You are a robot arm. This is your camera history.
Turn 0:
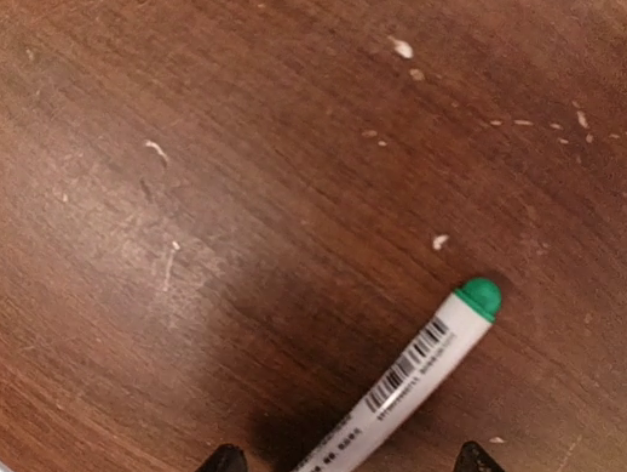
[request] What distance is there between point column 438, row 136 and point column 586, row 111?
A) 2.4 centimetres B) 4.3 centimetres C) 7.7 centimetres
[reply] B) 4.3 centimetres
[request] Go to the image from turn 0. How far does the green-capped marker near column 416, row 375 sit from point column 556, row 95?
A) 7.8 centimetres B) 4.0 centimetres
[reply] A) 7.8 centimetres
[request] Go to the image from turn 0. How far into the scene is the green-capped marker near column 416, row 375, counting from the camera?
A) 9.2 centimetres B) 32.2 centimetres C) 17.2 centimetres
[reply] A) 9.2 centimetres
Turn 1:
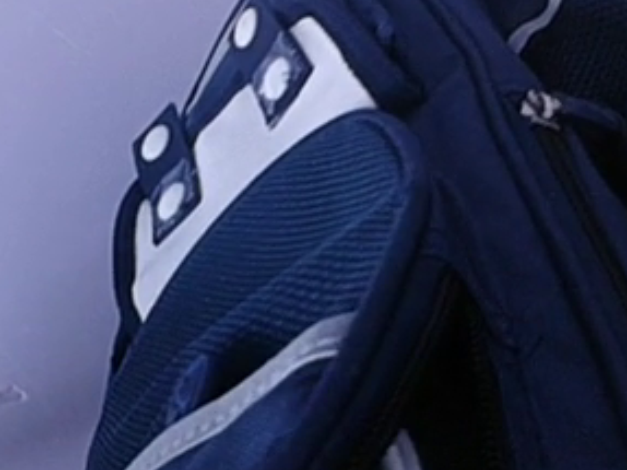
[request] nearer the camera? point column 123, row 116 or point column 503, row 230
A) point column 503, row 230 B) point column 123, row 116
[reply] A) point column 503, row 230
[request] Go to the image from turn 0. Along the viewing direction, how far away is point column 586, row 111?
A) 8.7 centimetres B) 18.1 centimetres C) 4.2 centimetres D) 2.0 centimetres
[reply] A) 8.7 centimetres
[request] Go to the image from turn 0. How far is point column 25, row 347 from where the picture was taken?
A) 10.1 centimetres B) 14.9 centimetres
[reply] A) 10.1 centimetres
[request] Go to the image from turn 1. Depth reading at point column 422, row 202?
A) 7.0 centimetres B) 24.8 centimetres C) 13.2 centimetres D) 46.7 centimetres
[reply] C) 13.2 centimetres
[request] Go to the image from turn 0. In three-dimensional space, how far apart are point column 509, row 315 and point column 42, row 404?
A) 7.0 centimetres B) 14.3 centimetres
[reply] B) 14.3 centimetres
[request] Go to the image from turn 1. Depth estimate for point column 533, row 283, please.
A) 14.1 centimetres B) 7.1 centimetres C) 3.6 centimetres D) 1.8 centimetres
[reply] A) 14.1 centimetres
